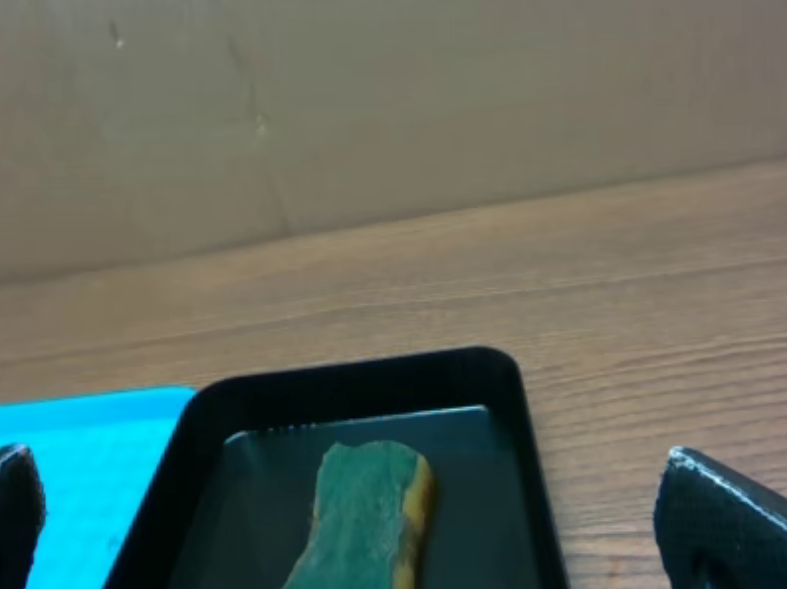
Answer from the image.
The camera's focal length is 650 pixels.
Straight-line distance, gripper fingertips to the tray seen at (x=217, y=538)? Use centimetres.
26.3 cm.
Straight-line distance, gripper fingertips to the sponge seen at (x=375, y=478)? Use centimetres.
21.7 cm.
